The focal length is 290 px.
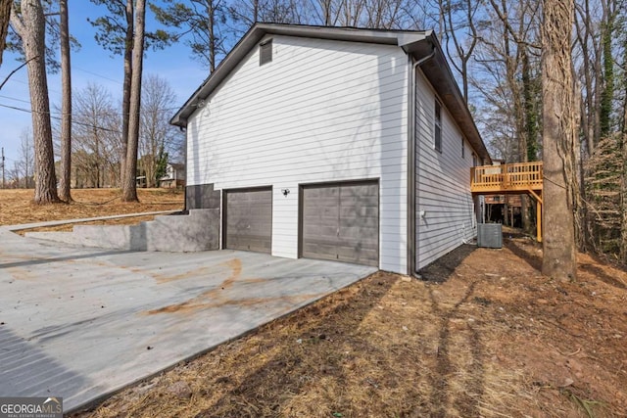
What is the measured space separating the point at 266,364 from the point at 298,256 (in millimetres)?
4604

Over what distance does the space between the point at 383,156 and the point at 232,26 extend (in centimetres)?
1366

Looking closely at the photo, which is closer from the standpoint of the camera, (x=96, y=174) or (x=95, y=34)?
(x=95, y=34)

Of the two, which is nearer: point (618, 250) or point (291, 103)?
point (291, 103)

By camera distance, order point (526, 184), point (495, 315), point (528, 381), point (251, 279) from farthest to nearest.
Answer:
point (526, 184) > point (251, 279) > point (495, 315) > point (528, 381)

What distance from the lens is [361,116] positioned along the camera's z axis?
620 cm

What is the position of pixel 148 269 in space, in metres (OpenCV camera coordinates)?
(-3.26, 1.20, 5.64)

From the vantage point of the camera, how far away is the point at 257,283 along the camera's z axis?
4836 mm

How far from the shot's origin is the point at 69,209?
10.1 meters

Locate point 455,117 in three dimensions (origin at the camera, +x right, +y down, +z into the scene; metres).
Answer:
(4.71, -3.03, 9.50)

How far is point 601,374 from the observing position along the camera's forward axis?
2.46 metres

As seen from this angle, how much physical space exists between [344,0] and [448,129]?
1092 centimetres

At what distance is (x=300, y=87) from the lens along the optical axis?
7215 millimetres

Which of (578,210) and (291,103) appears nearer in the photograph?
(578,210)

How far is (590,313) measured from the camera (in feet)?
13.0

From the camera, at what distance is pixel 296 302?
151 inches

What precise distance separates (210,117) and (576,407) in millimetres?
10280

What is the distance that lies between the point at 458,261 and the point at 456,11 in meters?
15.8

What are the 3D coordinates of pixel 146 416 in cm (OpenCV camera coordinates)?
(-105, 130, 179)

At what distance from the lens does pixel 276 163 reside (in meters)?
7.57

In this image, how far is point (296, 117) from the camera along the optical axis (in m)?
7.21

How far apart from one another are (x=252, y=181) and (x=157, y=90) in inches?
807

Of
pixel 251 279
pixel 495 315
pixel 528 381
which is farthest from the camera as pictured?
pixel 251 279
